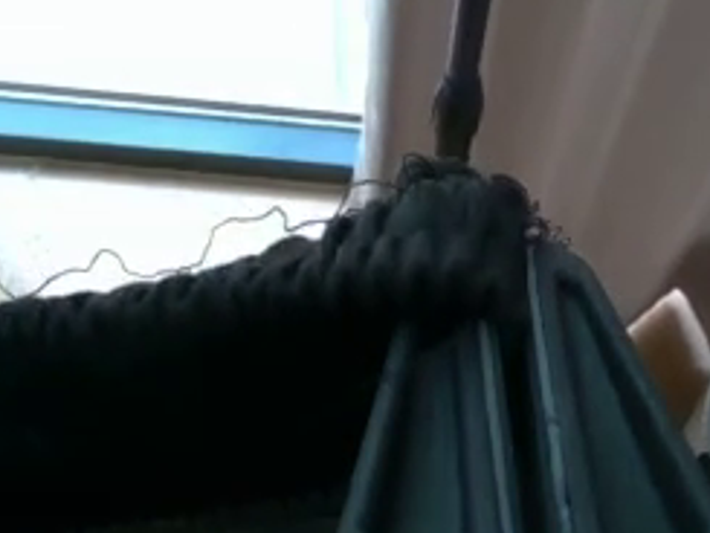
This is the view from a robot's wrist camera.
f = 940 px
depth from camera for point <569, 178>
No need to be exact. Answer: around 1.02 metres
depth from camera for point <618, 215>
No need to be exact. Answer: around 1.06 metres
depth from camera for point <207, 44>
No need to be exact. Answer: around 1.45 metres
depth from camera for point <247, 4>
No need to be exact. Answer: around 1.36 metres
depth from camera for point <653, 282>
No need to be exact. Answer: around 1.21 metres
